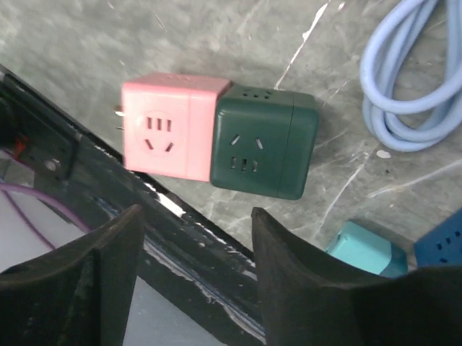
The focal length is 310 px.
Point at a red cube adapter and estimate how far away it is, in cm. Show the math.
Position in the image: (168, 99)
Edges: (123, 117), (213, 130)
Span in pixels = √((213 - 123)² + (130 - 117)²) = 91 px
Actual span ≈ 5.8 cm
Distance = focal length × actual span / span in pixels = 310 × 5.8 / 91 = 19.8 cm
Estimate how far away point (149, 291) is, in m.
0.361
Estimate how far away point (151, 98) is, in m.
0.189
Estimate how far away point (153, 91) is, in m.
0.188
